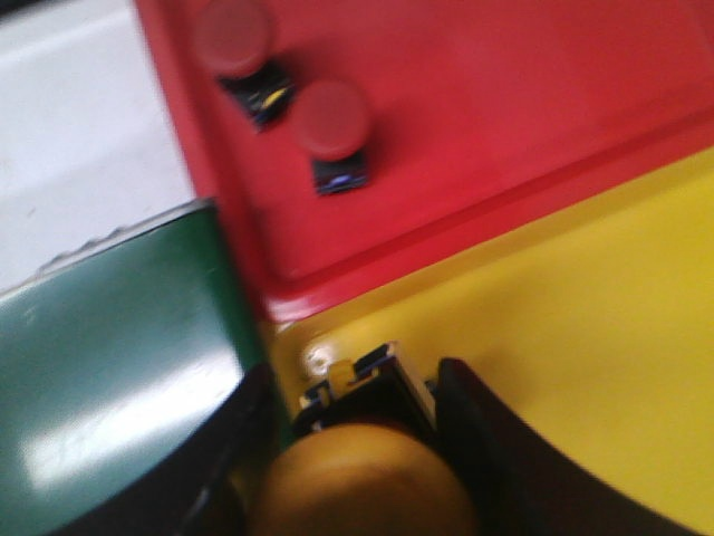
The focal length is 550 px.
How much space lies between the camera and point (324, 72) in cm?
33.3

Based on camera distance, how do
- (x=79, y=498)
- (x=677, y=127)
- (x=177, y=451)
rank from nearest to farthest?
(x=177, y=451), (x=79, y=498), (x=677, y=127)

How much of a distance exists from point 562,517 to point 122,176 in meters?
0.318

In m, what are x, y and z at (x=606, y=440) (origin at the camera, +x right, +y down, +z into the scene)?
(0.139, 0.101, 0.304)

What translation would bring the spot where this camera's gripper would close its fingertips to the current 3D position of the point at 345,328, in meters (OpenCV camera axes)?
(-0.007, 0.010, 0.194)

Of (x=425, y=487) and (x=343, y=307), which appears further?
(x=343, y=307)

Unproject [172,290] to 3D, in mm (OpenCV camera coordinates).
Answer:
(-81, 16, 248)

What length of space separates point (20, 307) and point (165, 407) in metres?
0.079

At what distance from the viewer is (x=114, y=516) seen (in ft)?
0.213

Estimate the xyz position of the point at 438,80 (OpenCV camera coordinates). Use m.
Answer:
(0.051, -0.104, 0.330)

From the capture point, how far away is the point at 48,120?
0.332 meters

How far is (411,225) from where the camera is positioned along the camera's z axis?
1.045 ft

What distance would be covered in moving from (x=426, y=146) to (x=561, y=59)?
0.321ft

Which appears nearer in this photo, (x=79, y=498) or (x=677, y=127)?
(x=79, y=498)

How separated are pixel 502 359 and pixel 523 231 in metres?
0.072

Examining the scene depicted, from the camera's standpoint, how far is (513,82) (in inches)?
12.99

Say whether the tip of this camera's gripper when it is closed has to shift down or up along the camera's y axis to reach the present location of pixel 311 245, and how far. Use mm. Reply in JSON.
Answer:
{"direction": "up", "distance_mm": 38}

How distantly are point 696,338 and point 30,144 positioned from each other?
1.316 ft

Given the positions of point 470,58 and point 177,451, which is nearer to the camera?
point 177,451

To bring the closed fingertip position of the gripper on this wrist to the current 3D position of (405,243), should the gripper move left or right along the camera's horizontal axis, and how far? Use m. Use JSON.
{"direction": "right", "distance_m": 0.025}

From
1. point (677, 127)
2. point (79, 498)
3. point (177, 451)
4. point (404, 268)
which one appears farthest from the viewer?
point (677, 127)

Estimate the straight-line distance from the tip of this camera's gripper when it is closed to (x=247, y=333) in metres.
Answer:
0.142

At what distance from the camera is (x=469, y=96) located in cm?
32.9

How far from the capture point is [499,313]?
0.312m

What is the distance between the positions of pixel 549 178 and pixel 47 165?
29.3 centimetres

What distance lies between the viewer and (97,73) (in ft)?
1.104

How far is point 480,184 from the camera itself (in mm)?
321
